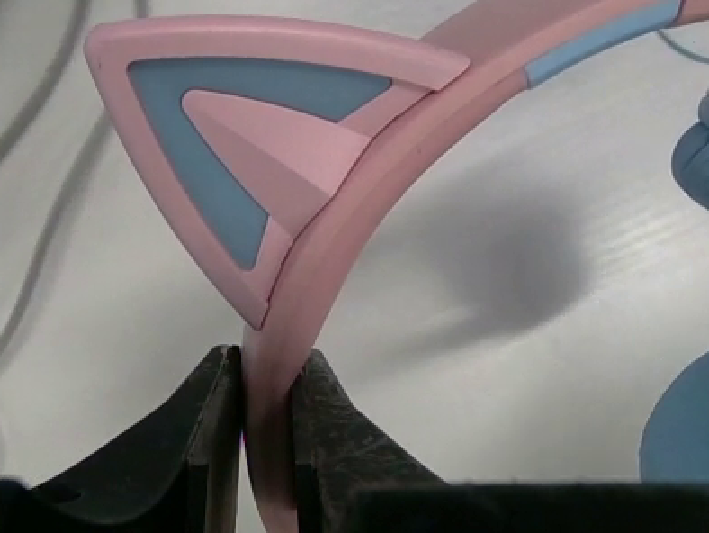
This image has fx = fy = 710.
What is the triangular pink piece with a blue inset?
It is a decorative cat ear.

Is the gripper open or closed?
The gripper is closed on the item between its jaws.

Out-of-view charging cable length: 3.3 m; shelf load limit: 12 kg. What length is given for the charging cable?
3.3 m

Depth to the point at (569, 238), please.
about 290 millimetres

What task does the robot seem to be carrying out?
Picking up or moving a headband

